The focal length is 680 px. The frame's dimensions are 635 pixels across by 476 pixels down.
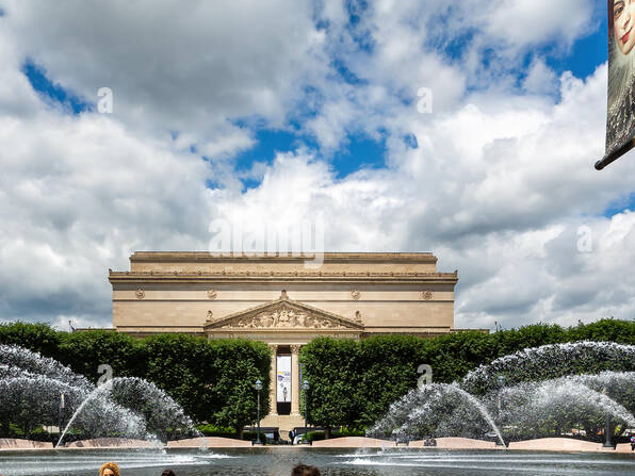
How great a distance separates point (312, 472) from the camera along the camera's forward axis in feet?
16.3

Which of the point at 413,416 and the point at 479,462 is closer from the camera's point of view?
the point at 479,462

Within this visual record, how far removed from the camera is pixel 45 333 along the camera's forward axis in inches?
1625

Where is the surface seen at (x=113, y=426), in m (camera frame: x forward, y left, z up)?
(38.91, 12.19, -11.26)

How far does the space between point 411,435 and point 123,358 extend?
1855 cm

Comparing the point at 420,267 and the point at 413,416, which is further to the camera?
the point at 420,267

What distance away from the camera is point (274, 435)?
40348mm

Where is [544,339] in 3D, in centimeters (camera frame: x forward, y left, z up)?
(4504, -1460, -671)

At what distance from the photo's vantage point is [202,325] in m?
75.9

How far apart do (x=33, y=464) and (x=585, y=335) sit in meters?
34.8

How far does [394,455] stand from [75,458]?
12.8 metres

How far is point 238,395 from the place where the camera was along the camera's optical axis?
42535mm

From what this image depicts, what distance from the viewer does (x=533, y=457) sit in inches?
1080

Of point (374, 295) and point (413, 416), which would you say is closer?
point (413, 416)

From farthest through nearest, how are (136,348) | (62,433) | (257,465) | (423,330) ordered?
(423,330) > (136,348) > (62,433) > (257,465)

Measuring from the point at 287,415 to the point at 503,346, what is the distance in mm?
23040

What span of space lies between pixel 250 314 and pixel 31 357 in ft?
116

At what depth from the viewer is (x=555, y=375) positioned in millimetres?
41796

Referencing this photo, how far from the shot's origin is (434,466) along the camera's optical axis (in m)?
22.4

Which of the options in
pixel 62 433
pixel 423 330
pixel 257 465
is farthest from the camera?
pixel 423 330

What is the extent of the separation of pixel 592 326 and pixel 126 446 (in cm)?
2965

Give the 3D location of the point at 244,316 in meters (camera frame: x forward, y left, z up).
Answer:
(72.27, 8.01, -8.62)

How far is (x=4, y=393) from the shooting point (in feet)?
117
